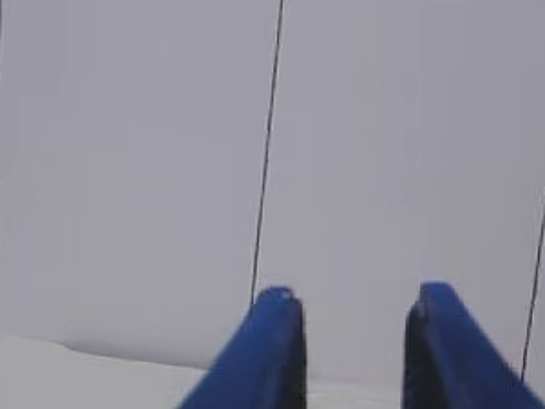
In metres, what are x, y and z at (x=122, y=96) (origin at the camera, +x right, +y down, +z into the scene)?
(-0.207, -0.150, 1.249)

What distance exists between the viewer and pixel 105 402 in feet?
4.013

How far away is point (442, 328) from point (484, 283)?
114.9cm

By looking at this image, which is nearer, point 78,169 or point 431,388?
point 431,388

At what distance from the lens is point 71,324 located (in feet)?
4.493

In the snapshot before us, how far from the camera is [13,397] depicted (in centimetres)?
122.4

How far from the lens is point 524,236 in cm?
118.8

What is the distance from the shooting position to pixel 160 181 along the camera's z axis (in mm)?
1272

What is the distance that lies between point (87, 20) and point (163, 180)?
242 millimetres

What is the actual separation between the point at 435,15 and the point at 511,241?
32.4 cm

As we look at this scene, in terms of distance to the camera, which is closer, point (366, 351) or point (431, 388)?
point (431, 388)

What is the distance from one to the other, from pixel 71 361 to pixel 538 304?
0.667m

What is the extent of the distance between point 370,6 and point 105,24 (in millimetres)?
363

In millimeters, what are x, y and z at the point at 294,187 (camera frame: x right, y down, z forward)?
(30, -24, 1231)

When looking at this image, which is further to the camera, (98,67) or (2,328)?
(2,328)

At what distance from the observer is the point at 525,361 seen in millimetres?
1237

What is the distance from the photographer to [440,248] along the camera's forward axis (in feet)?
3.984

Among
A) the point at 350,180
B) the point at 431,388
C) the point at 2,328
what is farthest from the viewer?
the point at 2,328

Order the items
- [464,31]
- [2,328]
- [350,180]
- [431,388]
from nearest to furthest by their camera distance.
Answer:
[431,388]
[464,31]
[350,180]
[2,328]

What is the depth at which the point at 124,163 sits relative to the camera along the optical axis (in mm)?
1277

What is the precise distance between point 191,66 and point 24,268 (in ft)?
1.316

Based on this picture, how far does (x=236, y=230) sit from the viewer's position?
1.268 metres

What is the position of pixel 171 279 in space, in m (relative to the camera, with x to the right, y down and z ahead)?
(-0.144, 0.106, 1.314)
